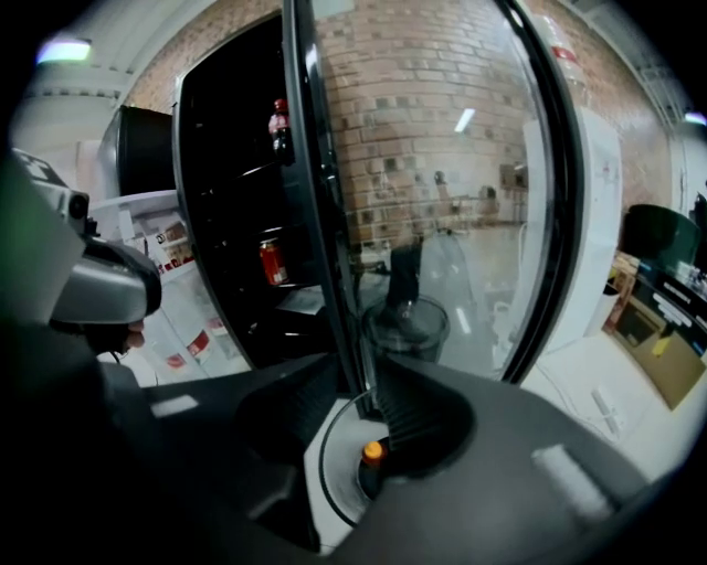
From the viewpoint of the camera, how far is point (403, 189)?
56.4 cm

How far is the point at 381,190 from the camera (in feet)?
1.885

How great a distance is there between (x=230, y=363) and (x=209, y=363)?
0.157 meters

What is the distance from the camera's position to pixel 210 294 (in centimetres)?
35.3

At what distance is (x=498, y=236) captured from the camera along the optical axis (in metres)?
0.580

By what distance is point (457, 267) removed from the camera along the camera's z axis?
456 millimetres

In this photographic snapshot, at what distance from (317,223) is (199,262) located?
359 mm

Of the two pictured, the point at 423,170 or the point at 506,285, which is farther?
the point at 506,285

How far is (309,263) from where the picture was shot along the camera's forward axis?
622mm

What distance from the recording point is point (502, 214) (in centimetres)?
54.4

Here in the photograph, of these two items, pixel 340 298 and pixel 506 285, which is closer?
pixel 340 298

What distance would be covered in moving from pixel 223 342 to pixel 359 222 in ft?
2.696

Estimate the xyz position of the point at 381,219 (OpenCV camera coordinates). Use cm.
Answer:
(10.2, -22.5, 61.8)

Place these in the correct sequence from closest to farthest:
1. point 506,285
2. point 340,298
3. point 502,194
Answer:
point 340,298 → point 502,194 → point 506,285

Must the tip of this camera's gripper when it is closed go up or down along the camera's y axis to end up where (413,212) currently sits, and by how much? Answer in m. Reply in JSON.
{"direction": "up", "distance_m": 0.301}

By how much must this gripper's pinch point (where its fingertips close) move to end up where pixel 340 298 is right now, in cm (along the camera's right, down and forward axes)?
(-1.4, -2.2, 13.3)

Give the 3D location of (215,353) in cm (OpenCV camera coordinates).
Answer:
(-60.0, 33.0, 55.9)

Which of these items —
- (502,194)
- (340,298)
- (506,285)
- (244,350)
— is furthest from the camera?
(506,285)

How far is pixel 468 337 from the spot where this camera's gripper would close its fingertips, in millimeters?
504

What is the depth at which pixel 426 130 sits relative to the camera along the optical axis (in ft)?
1.520

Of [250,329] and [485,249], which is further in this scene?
[485,249]

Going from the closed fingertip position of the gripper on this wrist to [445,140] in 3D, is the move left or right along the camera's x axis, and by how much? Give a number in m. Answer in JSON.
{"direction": "right", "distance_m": 0.342}

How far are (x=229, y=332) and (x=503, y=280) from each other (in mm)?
1114

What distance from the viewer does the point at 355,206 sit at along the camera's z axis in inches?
23.94

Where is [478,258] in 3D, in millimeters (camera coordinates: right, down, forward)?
(540, -81, 629)

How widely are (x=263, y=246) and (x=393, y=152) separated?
54.1cm

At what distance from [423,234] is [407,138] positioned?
1.211 ft
